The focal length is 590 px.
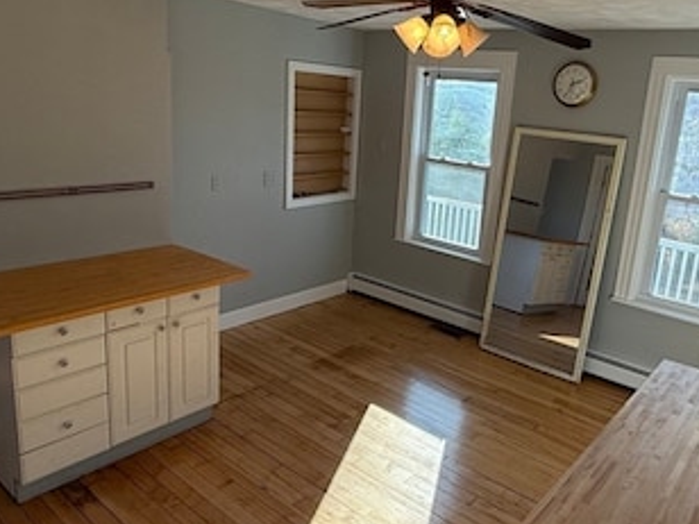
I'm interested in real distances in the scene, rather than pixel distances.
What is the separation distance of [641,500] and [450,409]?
6.54ft

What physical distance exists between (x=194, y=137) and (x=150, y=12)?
0.96m

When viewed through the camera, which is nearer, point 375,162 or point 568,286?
point 568,286

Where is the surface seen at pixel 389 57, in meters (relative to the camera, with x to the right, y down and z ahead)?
(0.36, -1.68, 4.68)

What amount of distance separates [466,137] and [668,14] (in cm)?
183

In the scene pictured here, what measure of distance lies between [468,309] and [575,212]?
1218 millimetres

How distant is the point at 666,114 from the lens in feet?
11.0

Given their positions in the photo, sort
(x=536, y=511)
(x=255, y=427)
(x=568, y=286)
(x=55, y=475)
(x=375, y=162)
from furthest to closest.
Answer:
(x=375, y=162) > (x=568, y=286) > (x=255, y=427) > (x=55, y=475) > (x=536, y=511)

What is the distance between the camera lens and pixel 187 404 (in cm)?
322

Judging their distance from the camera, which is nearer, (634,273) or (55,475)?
(55,475)

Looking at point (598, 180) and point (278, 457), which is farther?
point (598, 180)

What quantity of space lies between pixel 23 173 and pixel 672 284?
3694 millimetres

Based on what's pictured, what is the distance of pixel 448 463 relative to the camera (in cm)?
303

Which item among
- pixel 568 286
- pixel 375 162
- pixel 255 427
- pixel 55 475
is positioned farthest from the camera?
pixel 375 162

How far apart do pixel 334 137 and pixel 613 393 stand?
300 centimetres

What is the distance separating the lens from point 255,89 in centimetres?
420

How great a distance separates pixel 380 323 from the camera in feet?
15.7

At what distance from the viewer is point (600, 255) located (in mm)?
3751

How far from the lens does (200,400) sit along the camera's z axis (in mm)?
3278

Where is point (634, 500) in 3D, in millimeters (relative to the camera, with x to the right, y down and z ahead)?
(803, 660, 1570)

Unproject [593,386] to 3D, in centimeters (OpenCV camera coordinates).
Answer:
(168, 84, 384)

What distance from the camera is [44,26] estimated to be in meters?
2.87

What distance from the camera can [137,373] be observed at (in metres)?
2.96
